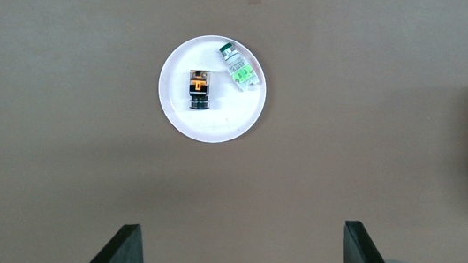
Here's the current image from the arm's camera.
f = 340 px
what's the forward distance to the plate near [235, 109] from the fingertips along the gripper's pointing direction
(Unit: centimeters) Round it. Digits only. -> 45
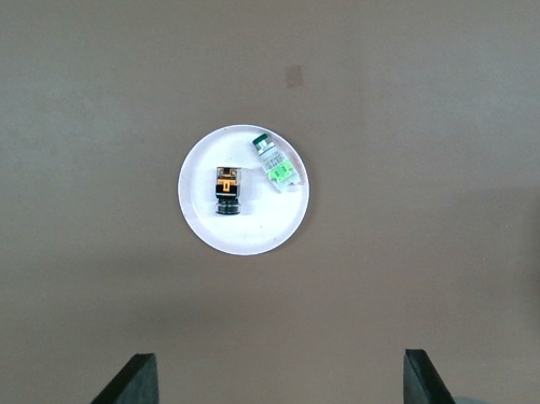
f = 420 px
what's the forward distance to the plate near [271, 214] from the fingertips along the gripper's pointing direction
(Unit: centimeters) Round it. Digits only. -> 45
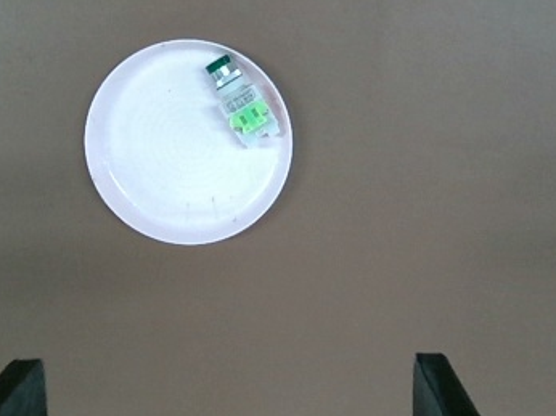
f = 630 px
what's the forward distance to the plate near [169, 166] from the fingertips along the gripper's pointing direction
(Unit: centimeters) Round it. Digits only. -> 41
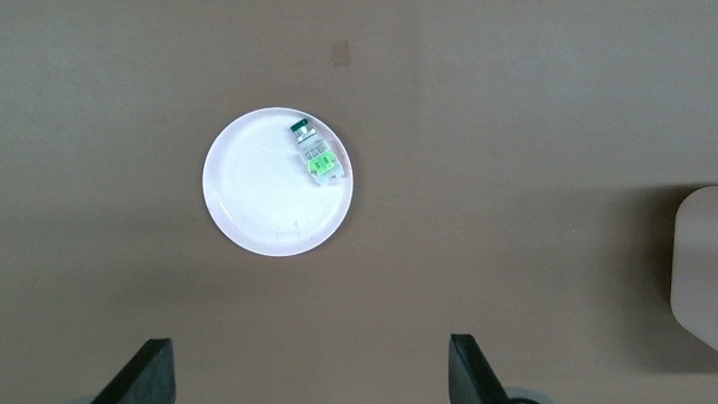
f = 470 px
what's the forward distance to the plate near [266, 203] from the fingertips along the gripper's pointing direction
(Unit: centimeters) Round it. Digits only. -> 43
